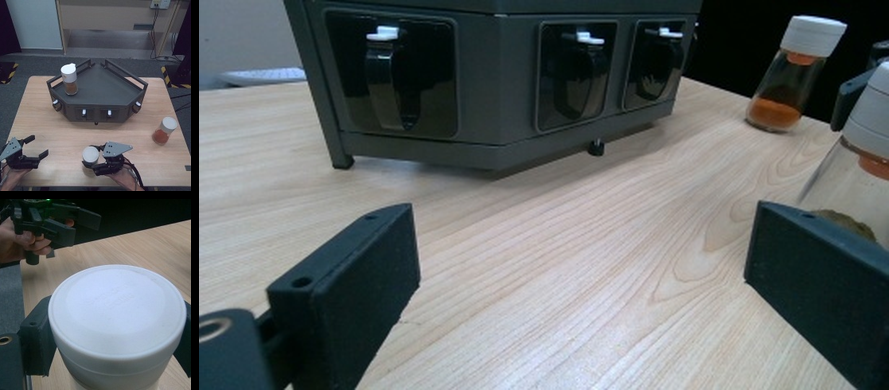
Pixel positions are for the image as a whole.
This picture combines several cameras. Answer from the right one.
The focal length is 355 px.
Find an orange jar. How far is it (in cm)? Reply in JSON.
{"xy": [795, 73], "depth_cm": 43.3}
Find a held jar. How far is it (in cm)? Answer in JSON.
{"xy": [862, 154], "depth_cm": 18.6}
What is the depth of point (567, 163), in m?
0.353
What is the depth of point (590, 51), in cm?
27.2
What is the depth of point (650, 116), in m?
0.401
